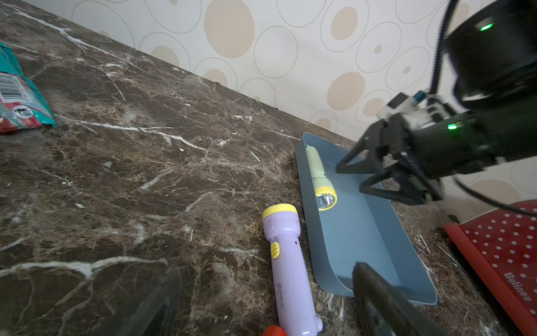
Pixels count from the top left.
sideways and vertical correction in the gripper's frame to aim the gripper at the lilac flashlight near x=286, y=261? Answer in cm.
Right by 2.1 cm, then down by 8.3 cm.
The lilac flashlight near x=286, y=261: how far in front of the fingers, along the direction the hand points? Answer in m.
0.072 m.
